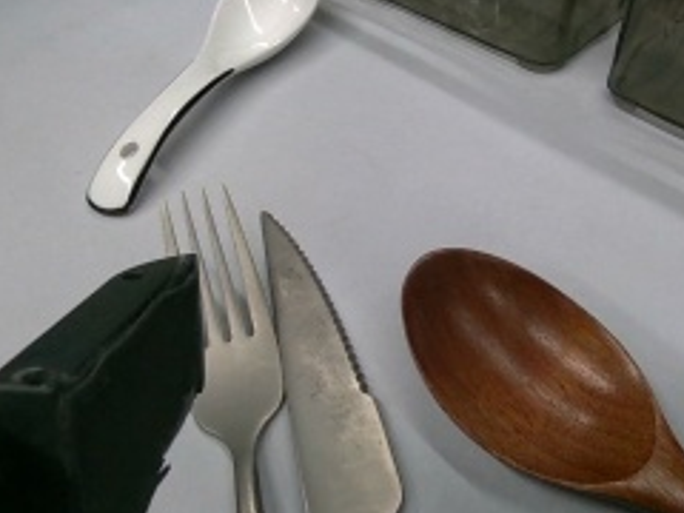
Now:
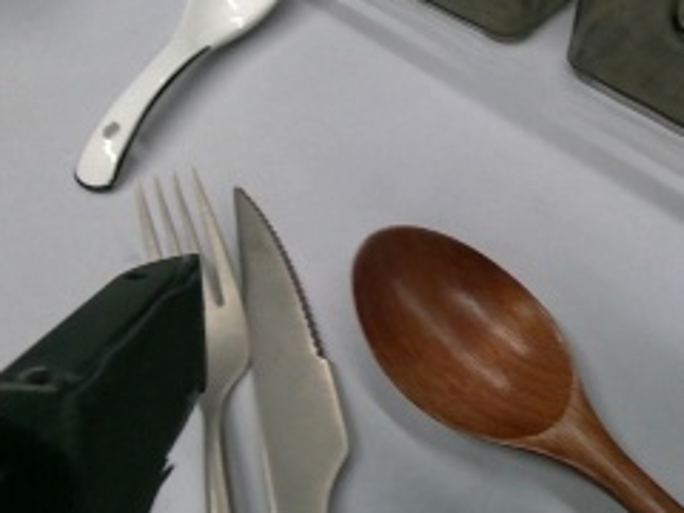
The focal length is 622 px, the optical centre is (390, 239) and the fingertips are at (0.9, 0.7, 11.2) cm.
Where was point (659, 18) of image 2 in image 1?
out of view
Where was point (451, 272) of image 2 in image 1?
[510, 299]
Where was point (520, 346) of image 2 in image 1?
[591, 380]
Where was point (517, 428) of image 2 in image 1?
[599, 472]
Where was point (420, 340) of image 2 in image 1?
[477, 373]
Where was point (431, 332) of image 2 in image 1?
[490, 364]
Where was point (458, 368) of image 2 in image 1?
[521, 404]
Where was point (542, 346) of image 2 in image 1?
[616, 380]
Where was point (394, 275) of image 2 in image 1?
[447, 301]
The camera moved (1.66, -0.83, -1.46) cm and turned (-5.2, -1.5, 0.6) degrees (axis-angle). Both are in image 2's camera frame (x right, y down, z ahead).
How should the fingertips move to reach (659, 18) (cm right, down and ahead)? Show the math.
Match in image 1: out of view, so can't triangulate
Estimated depth ≈ 18.1 cm
Right of the camera = (x - centre x) * depth / focal length = (659 - 390) * 18.1 / 622 = 7.8 cm
Down from the camera = (y - centre y) * depth / focal length = (18 - 239) * 18.1 / 622 = -6.4 cm
From the fingertips = (right, down, depth) - fingertips = (7.8, -6.4, 18.1) - (0.9, 0.7, 11.2) = (6.9, -7.1, 6.9) cm
Would closing now pinch that exact spot? no
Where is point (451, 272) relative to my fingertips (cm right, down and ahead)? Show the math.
Match in image 1: (510, 299)
Lens distortion: small
With the camera's turn undone = (510, 299) rotated by (5.2, 1.5, -0.6) degrees = (527, 241)
Parallax in x = 527 - 451 = 76 px
Pixels from centre = 527 - 390 = 137 px
Depth = (focal length * move right - pixels from centre * move ahead) / parallax = (622 * 1.66 - 137 * (-1.46)) / 76 = (1032.52 - (-200.02)) / 76 = 1232.54 / 76 = 16.2 cm
Right of the camera = (x - centre x) * depth / focal length = (451 - 390) * 16.2 / 622 = 1.6 cm
Down from the camera = (y - centre y) * depth / focal length = (272 - 239) * 16.2 / 622 = 0.9 cm
From the fingertips = (right, down, depth) - fingertips = (1.6, 0.9, 16.2) - (0.9, 0.7, 11.2) = (0.7, 0.2, 5.0) cm
Would closing now pinch that exact spot? no
